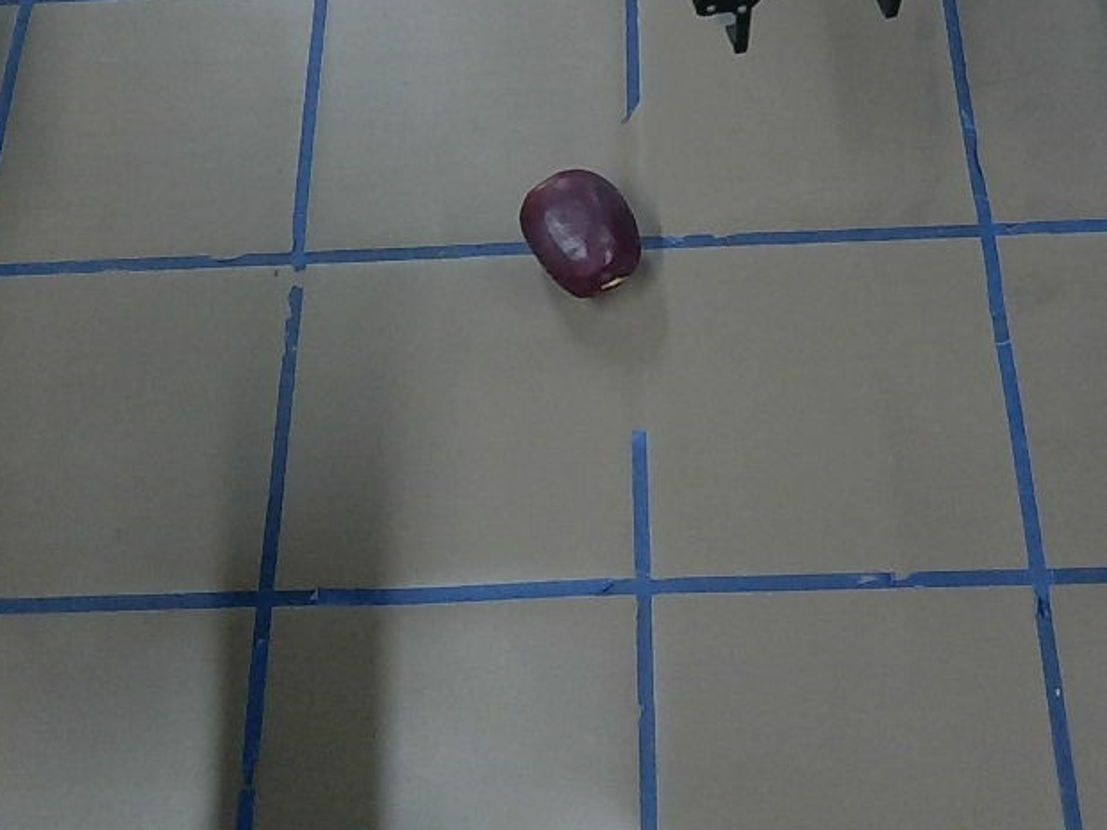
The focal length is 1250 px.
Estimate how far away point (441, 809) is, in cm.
74.0
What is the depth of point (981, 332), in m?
0.841
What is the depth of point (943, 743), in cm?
74.0
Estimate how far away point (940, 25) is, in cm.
94.2
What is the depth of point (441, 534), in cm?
80.4
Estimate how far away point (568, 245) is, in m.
0.816
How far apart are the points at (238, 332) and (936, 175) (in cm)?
50.8
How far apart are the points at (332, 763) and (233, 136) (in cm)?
45.6
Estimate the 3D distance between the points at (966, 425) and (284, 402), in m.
0.457
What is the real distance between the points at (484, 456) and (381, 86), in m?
0.304
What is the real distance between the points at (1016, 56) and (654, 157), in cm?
28.4
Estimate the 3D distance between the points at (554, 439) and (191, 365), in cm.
26.0
